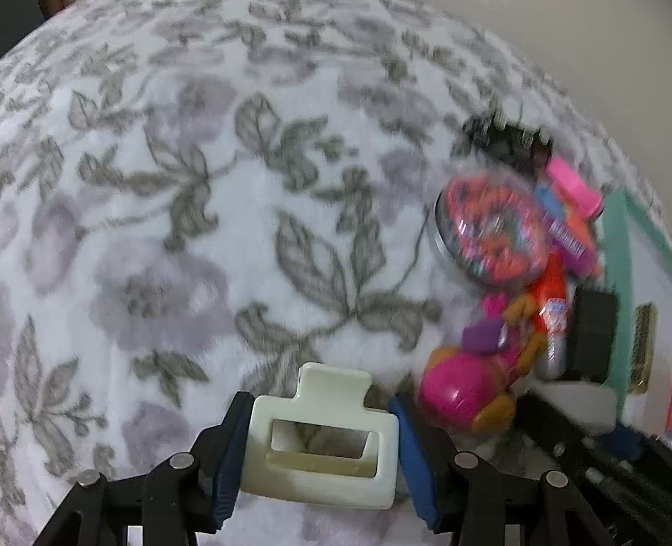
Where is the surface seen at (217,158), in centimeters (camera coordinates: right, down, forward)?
(-6.4, -6.5, 16.2)

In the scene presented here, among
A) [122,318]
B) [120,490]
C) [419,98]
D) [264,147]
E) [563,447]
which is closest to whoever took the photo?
[120,490]

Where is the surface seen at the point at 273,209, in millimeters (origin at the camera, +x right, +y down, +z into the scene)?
(-31, -32, 156)

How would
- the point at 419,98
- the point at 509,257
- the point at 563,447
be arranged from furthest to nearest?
the point at 419,98
the point at 509,257
the point at 563,447

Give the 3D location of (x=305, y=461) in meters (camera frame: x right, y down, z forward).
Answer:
(-0.010, 0.063, 0.094)

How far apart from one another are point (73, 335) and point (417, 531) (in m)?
0.19

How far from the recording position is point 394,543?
11.1 cm

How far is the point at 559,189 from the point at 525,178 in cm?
3.1

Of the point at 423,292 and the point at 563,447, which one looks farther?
the point at 423,292

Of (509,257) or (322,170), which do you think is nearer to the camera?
(509,257)

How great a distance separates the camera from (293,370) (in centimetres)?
13.2

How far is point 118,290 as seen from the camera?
128 mm

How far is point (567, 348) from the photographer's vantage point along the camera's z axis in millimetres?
143

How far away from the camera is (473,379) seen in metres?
0.11

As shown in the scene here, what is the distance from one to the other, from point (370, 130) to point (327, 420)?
0.551 ft

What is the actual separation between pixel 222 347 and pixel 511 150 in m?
0.21

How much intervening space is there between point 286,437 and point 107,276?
0.12m

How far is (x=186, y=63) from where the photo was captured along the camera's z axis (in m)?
0.19

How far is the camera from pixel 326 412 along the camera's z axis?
0.10 m

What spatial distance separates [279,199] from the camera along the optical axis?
15.9 cm

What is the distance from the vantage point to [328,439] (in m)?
0.12

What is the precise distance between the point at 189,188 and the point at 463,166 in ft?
0.55

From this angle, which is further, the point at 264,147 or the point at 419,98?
the point at 419,98
